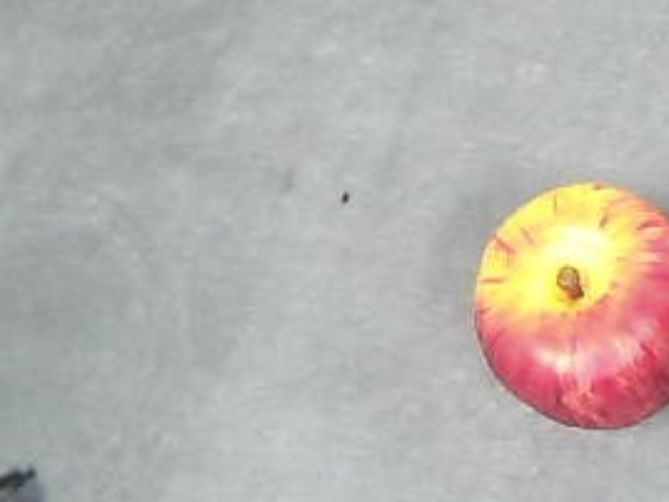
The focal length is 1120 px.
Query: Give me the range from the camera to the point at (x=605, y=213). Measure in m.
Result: about 0.323m
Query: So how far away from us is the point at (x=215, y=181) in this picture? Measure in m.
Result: about 0.447m
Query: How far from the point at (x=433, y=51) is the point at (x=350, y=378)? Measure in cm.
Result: about 13.8cm
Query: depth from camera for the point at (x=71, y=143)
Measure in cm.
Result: about 47.6cm
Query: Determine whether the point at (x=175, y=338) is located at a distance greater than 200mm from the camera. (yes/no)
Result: yes
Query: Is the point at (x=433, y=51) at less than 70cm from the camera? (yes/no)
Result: yes
